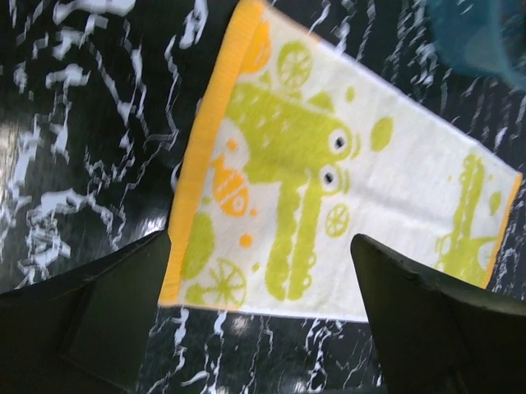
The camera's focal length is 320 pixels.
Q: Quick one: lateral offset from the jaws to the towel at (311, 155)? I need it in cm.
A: 4.3 right
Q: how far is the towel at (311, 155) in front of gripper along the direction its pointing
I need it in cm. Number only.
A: 13.5
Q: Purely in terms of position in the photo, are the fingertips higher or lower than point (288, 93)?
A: lower
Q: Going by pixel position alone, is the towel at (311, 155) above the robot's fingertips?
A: yes
